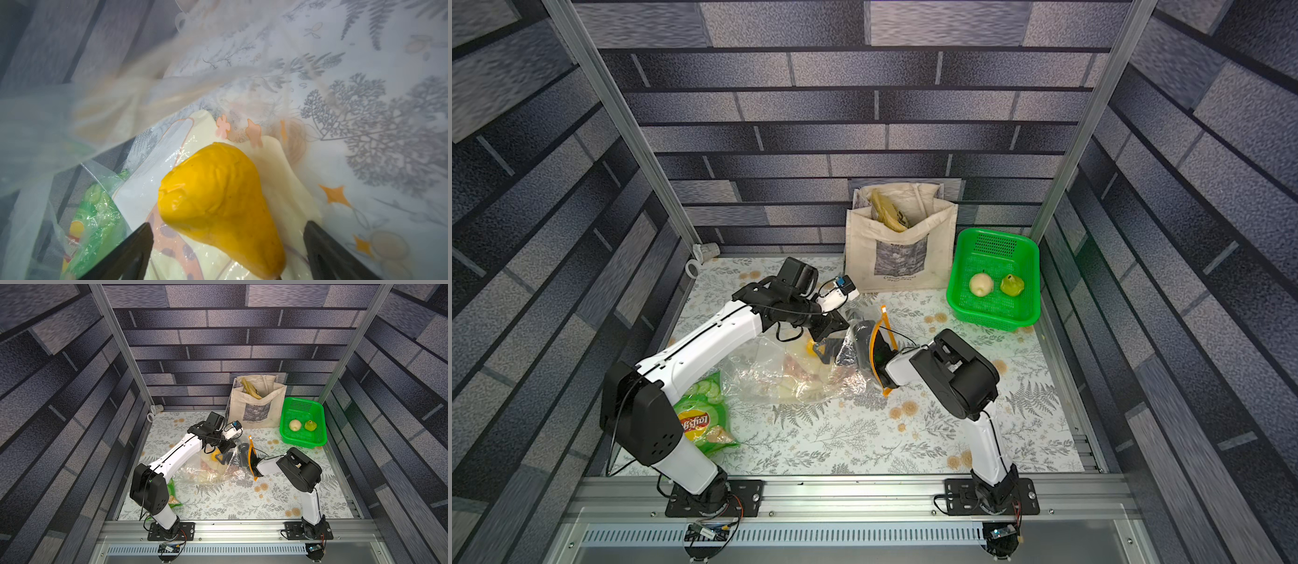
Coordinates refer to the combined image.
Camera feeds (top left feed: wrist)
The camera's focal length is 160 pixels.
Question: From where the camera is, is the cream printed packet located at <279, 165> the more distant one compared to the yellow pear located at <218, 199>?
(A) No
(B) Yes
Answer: (B) Yes

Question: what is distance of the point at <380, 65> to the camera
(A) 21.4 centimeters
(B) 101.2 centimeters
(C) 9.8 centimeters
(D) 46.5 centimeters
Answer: (C) 9.8 centimeters

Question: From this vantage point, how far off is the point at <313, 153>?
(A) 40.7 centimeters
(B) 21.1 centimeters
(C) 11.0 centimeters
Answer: (C) 11.0 centimeters

